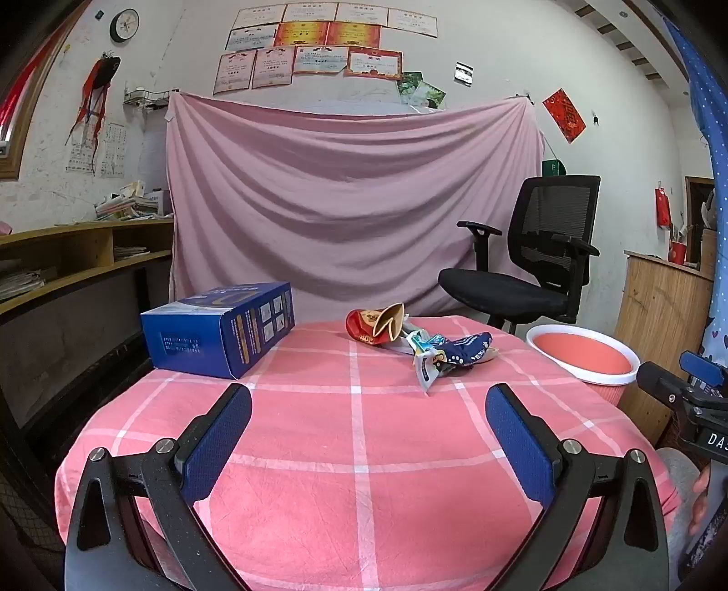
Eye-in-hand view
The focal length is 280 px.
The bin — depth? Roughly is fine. 0.52 metres
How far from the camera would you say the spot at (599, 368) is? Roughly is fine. 0.48 metres
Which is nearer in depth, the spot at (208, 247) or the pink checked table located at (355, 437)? the pink checked table located at (355, 437)
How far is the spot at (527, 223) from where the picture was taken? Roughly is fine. 1.07 metres
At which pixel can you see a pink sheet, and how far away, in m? (351, 205), 1.13 metres
